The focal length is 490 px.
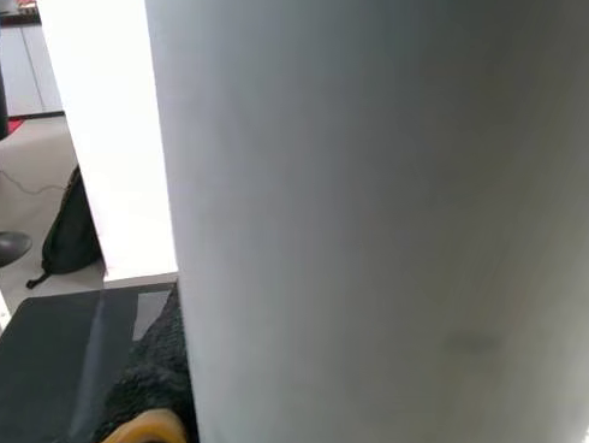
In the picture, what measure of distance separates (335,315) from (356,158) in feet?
0.061

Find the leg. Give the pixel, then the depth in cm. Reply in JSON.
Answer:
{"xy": [404, 200], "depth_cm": 5.0}

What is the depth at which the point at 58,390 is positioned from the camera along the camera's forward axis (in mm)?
329

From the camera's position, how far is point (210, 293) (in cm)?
6.3

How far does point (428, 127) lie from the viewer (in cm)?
4.7

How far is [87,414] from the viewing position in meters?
0.311

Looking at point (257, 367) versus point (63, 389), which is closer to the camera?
point (257, 367)

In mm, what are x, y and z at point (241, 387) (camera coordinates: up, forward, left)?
(-22, 65, 7)

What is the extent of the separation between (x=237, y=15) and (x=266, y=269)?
28mm

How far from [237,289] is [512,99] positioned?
3.7cm

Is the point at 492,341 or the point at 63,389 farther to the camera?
the point at 63,389

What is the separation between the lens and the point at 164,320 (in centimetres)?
7.6

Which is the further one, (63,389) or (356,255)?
(63,389)

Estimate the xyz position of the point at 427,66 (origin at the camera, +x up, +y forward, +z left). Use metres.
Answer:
(0.014, 0.045, -0.012)

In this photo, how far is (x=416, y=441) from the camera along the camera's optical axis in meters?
0.061

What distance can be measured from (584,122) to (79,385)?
35.5cm

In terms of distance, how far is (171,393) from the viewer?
0.069 metres

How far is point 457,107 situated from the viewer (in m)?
0.046
